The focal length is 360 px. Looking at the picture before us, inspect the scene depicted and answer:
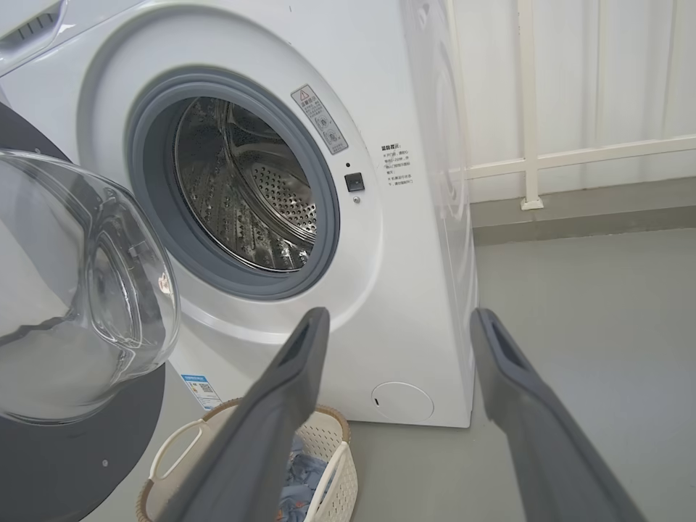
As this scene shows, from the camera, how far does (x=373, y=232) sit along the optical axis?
44.2cm

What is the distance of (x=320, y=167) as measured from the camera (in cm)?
42.3

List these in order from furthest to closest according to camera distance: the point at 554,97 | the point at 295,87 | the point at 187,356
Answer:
the point at 554,97 → the point at 187,356 → the point at 295,87

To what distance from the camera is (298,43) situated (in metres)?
0.36

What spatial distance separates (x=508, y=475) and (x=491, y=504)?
4.4 cm

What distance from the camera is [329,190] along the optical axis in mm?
435

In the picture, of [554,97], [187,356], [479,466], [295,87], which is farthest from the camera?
[554,97]

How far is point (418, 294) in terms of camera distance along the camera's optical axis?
0.44 meters

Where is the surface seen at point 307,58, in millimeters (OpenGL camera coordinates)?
(-40, 203, -359)

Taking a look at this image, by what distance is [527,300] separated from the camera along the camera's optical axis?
31.30 inches

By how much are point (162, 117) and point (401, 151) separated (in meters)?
0.31

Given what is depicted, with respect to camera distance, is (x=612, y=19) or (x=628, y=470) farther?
(x=612, y=19)

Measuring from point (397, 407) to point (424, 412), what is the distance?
42 mm

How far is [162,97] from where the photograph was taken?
44.7 centimetres

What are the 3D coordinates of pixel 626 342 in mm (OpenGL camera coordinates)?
(511, -151, -595)

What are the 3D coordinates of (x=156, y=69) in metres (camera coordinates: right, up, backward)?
(-0.226, 0.227, -0.436)

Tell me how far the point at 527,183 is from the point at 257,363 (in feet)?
2.91

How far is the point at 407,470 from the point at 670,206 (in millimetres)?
975

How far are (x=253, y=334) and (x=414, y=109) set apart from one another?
1.399ft

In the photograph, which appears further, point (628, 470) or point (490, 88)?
point (490, 88)

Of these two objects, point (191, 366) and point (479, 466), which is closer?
point (479, 466)

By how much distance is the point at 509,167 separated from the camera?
39.29 inches

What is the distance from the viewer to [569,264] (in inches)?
34.04
